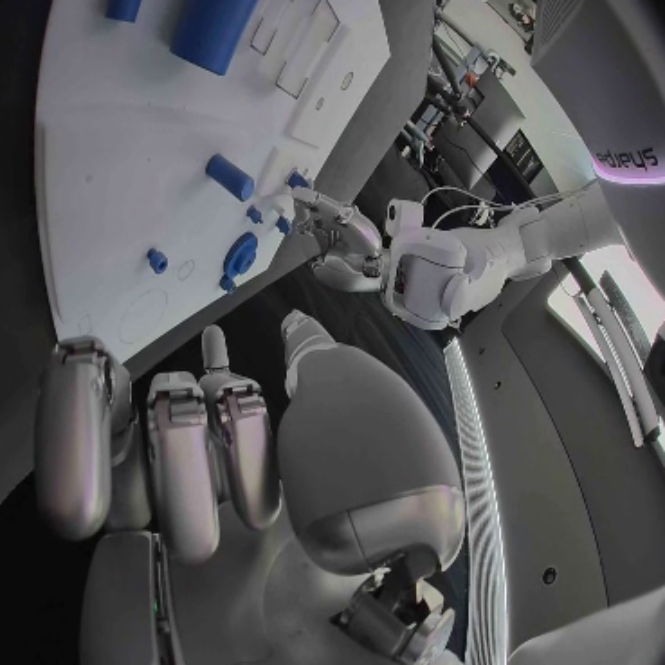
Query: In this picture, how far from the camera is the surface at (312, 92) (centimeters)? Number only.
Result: 20.5
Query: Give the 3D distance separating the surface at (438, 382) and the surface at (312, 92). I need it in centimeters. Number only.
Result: 249.2
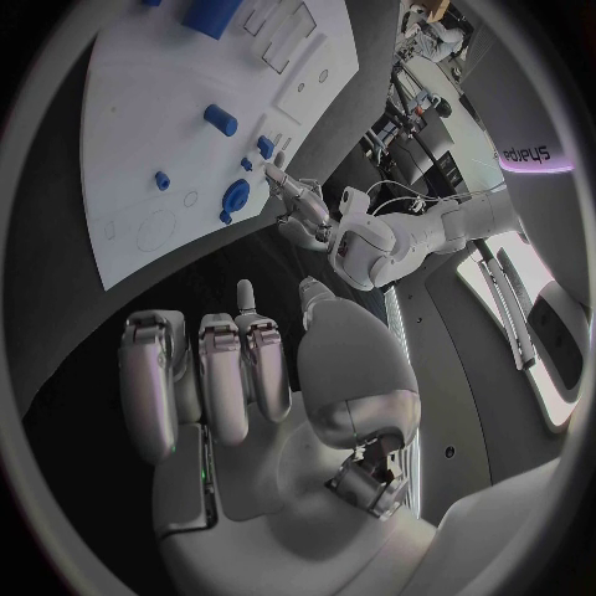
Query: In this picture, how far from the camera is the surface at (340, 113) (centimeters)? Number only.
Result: 32.4
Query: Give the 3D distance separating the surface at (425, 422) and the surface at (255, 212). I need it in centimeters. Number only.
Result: 185.0
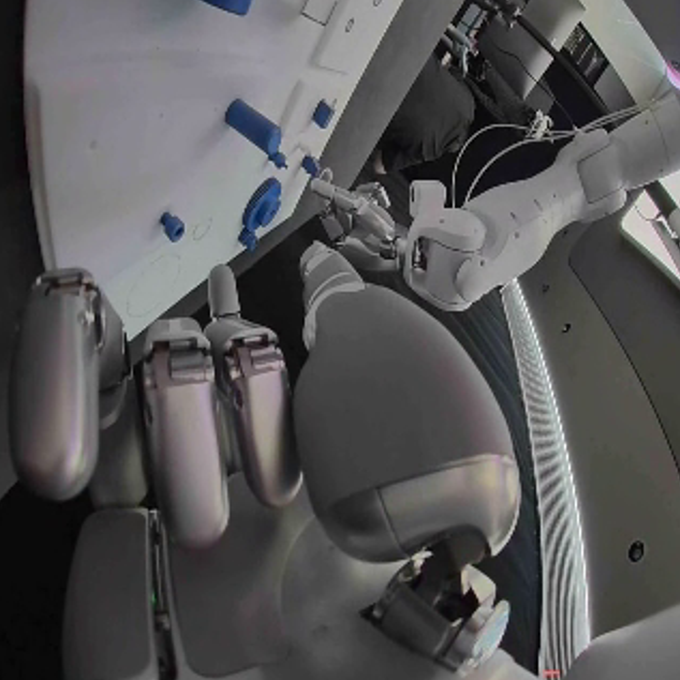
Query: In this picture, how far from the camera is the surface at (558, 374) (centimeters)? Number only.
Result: 176.6
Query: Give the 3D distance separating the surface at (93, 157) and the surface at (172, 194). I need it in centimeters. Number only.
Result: 6.9
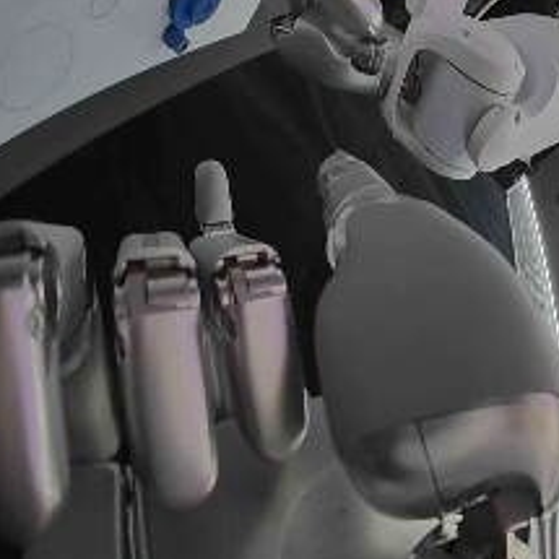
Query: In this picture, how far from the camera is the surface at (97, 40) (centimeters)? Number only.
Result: 21.7
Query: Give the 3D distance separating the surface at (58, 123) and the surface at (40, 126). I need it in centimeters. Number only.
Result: 2.2
